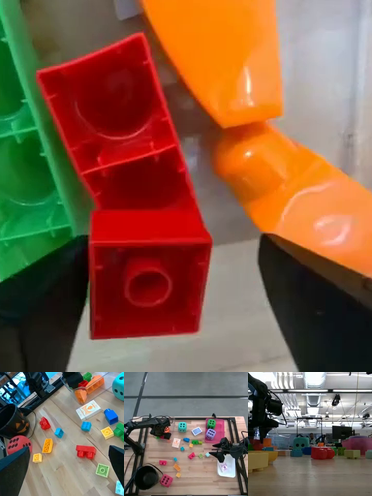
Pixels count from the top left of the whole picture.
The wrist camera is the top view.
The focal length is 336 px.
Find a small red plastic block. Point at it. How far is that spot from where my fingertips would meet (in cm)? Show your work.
Where the fingertips would meet: at (177, 248), depth: about 11.0 cm
Small red plastic block: at (134, 243), depth: about 8.2 cm
Forward = object depth - fingertip depth = 8.2 - 11.0 = -2.8 cm
Right of the fingertips: about -1.3 cm
Down from the fingertips: about -0.6 cm
Distance = sqrt(forward^2 + right^2 + down^2) = sqrt((-2.8)^2 + (-1.3)^2 + (-0.6)^2) = 3.1 cm
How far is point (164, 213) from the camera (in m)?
0.098
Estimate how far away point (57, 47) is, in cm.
12.6
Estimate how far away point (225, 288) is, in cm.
17.0
